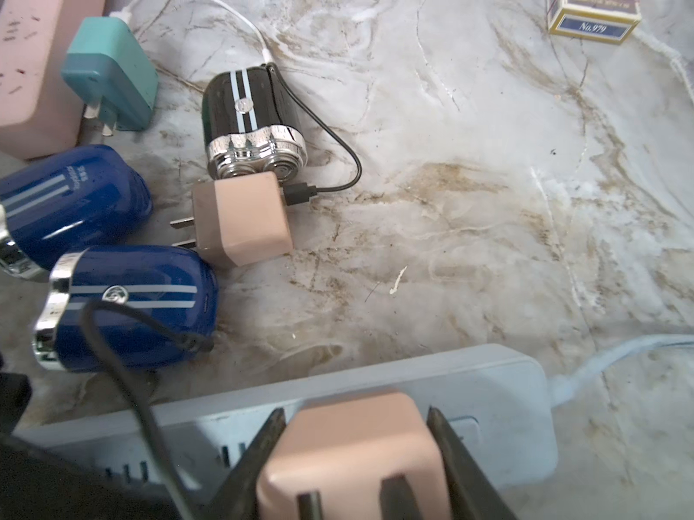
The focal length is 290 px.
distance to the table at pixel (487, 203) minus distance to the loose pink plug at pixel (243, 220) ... 3cm
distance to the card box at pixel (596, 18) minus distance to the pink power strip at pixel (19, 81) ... 4cm
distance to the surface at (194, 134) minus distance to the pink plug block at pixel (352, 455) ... 14cm
